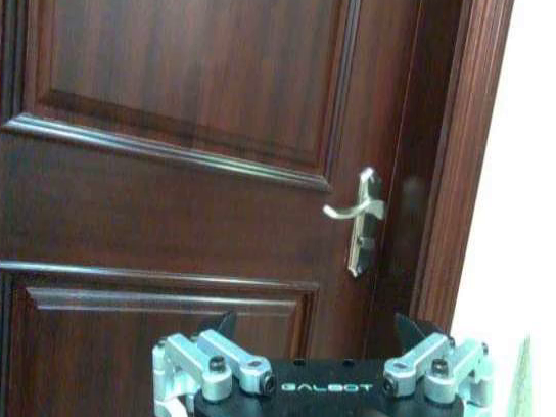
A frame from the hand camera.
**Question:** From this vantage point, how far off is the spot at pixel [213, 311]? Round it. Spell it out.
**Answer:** Fifty-one centimetres

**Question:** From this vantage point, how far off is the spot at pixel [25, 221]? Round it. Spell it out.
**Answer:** Forty-two centimetres

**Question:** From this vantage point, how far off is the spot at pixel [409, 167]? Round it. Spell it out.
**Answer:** Fifty-three centimetres

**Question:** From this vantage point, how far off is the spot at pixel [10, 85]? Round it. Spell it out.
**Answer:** Forty centimetres

